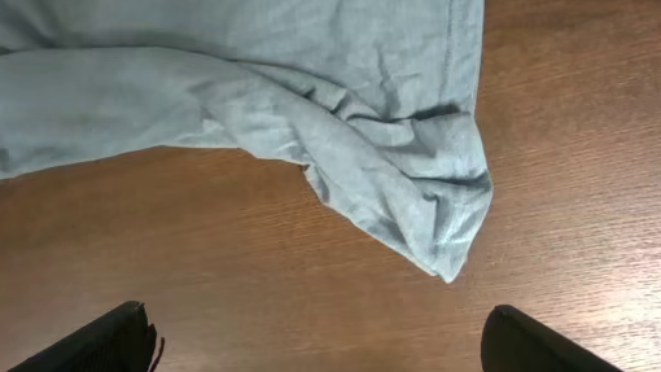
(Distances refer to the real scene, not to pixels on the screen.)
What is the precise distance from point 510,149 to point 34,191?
362 mm

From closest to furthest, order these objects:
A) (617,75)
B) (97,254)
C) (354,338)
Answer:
1. (617,75)
2. (354,338)
3. (97,254)

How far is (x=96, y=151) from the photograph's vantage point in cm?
31.7

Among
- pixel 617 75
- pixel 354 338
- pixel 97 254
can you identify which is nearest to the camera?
pixel 617 75

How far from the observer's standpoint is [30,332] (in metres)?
0.351

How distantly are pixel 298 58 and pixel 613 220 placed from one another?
0.226m

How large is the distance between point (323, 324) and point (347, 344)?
2.2cm

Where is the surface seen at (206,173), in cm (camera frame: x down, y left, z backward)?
(-1.0, 9.1, -30.6)

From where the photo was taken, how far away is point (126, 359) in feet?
0.272

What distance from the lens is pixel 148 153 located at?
311 mm

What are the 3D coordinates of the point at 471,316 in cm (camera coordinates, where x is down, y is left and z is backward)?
(8.8, -9.4, -28.9)

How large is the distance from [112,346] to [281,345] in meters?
0.253

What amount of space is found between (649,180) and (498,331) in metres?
0.234

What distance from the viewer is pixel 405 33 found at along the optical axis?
27.0 cm

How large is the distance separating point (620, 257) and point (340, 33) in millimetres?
228

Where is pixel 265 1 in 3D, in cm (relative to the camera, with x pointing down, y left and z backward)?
(-12.6, 4.5, -28.2)

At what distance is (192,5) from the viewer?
0.291 m

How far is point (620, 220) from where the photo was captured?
0.872 ft

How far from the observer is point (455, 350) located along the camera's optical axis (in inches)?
11.56

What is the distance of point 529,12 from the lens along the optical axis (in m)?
0.257

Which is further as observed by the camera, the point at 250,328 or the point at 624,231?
the point at 250,328

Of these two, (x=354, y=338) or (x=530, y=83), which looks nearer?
(x=530, y=83)

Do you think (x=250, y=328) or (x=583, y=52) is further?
(x=250, y=328)
